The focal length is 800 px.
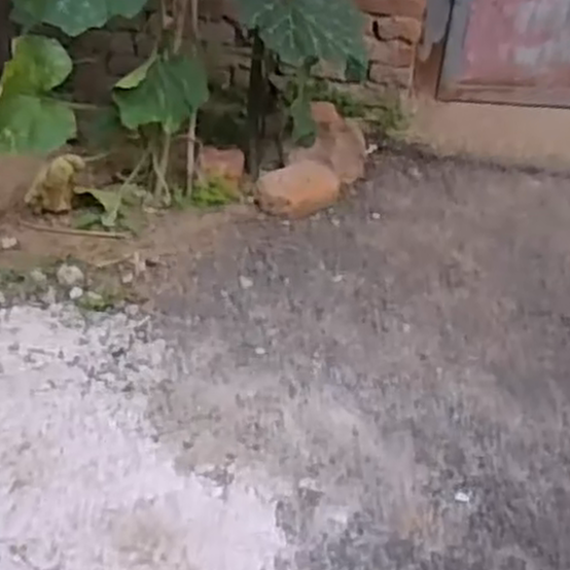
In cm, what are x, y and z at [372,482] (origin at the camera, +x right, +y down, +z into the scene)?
(13.3, 29.7, 122.8)

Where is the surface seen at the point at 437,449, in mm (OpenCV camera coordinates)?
(246, 263, 1303)

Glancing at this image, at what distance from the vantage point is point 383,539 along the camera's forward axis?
113.7 centimetres

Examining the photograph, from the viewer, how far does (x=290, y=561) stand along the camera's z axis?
1091 mm

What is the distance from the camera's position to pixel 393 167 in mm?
2123

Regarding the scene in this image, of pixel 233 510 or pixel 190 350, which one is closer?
pixel 233 510

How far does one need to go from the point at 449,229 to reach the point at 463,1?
2.837ft

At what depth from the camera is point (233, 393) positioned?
136.3 cm

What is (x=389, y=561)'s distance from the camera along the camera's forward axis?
110.8cm

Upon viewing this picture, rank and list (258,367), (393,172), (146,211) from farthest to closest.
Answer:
1. (393,172)
2. (146,211)
3. (258,367)

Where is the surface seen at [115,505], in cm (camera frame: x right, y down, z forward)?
(-23.5, 30.6, 113.7)

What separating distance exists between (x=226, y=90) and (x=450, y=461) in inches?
57.13

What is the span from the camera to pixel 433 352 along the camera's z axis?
152.1cm

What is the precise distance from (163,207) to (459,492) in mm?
947

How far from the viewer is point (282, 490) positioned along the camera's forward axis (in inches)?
46.70

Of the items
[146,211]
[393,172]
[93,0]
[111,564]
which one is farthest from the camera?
[393,172]

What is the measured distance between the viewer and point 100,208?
5.823ft

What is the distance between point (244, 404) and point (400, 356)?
328 millimetres

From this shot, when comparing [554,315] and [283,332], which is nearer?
[283,332]

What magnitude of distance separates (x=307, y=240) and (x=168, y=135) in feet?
1.291

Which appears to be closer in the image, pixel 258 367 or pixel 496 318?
pixel 258 367

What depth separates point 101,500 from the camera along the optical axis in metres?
1.141

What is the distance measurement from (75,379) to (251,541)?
426 mm
